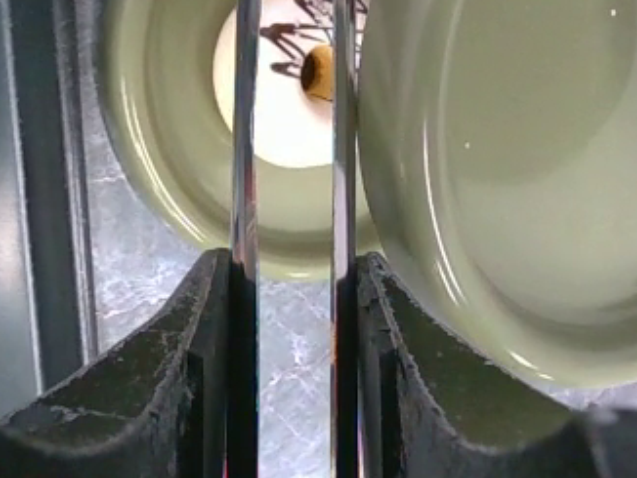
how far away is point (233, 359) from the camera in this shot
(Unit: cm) Somewhere near 12.8 cm.
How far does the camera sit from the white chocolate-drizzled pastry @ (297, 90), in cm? I'd estimate 24.9 cm.
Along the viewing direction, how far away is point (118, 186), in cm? Maybe 26.5 cm.
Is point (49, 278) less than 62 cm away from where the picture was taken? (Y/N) Y
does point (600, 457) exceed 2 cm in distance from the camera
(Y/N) Y
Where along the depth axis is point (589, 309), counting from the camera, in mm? 186 mm or so.
